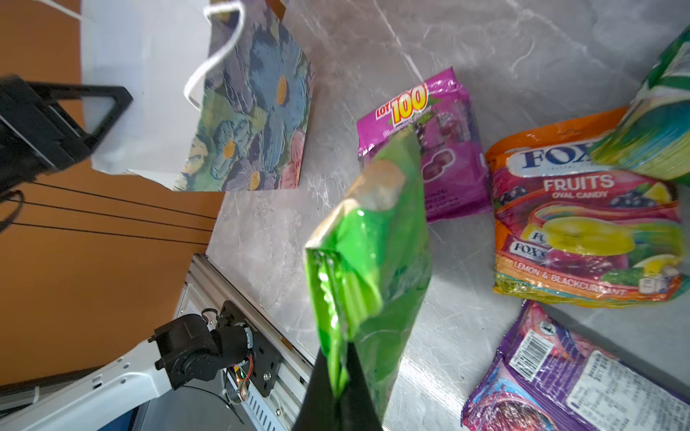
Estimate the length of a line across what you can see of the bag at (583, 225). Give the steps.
Real span: about 16.1 cm
Edges: (570, 120), (594, 306)
Span in pixels = sqrt((594 - 570)^2 + (306 - 120)^2) = 188 px
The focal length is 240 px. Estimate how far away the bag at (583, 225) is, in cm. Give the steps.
Depth = focal length * real span / span in pixels = 240 * 16.1 / 188 = 20.6 cm
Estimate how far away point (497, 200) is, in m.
0.250
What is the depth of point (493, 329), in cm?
25.4
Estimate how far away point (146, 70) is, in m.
0.275
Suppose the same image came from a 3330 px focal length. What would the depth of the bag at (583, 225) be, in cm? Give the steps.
Depth = focal length * real span / span in pixels = 3330 * 16.1 / 188 = 285.2 cm
